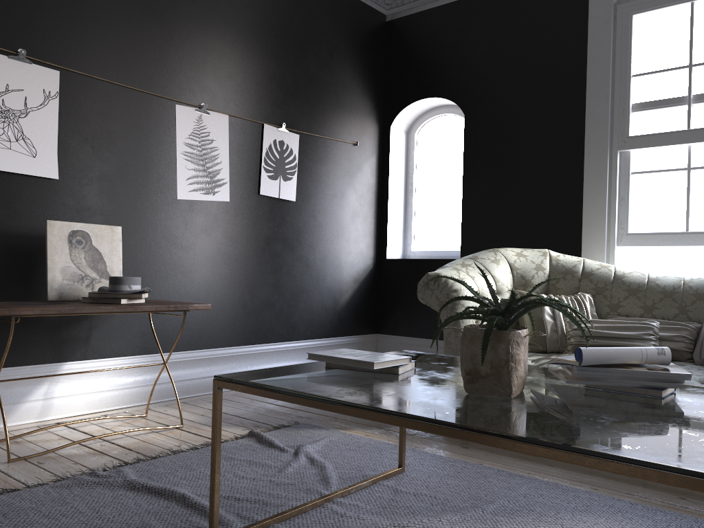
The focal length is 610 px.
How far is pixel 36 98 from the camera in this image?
3523 millimetres

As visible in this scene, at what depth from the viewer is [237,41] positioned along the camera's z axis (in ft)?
15.3

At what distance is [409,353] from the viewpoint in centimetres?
270

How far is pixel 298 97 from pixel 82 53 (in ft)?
6.21

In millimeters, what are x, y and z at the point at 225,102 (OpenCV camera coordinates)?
(-949, -1310, 4586)

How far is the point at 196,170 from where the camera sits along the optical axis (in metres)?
4.40

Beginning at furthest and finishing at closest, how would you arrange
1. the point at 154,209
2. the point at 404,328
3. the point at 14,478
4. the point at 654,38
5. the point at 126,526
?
1. the point at 404,328
2. the point at 654,38
3. the point at 154,209
4. the point at 14,478
5. the point at 126,526

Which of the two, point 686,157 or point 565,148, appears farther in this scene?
point 565,148

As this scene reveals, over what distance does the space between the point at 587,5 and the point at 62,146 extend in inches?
159

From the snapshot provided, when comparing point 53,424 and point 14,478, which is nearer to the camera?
point 14,478

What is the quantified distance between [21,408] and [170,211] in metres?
1.55

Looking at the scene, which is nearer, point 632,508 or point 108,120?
point 632,508

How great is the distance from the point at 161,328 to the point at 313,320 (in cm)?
153

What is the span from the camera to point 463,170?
218 inches

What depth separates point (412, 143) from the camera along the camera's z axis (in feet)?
20.5

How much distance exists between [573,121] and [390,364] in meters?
3.63

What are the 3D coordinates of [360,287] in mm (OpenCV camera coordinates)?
(83, 105, 5900)

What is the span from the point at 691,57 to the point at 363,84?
9.13ft

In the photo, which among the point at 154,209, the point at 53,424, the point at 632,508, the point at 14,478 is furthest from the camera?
the point at 154,209

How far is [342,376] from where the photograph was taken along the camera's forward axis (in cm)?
202

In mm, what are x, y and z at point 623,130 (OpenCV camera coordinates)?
(2031, -1087, 4565)

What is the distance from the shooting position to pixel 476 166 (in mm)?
5458

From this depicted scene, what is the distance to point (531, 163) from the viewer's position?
16.8 ft
